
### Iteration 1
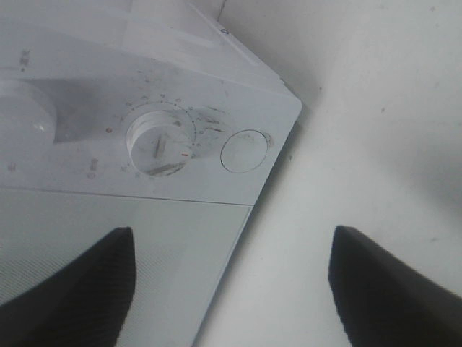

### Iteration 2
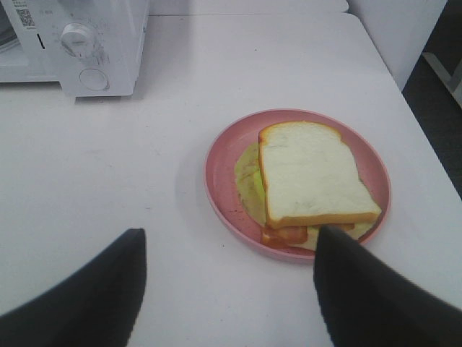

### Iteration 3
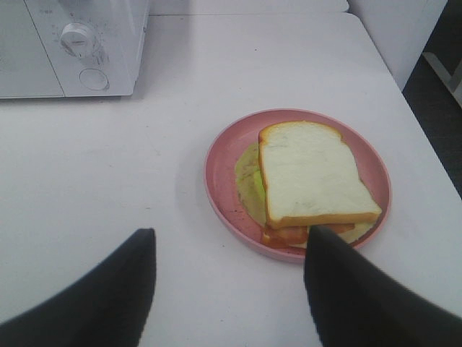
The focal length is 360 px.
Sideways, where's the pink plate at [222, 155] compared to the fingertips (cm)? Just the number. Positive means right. -0.3
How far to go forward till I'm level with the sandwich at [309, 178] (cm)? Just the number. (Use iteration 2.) 23.9
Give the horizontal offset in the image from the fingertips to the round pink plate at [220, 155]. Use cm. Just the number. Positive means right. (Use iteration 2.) -0.6
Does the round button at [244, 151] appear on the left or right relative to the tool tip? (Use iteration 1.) right
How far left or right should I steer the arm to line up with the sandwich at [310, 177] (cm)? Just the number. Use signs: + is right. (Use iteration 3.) 8.8
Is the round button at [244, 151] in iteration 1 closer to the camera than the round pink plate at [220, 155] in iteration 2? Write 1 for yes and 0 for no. 1
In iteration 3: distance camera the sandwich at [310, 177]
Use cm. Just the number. 37.3
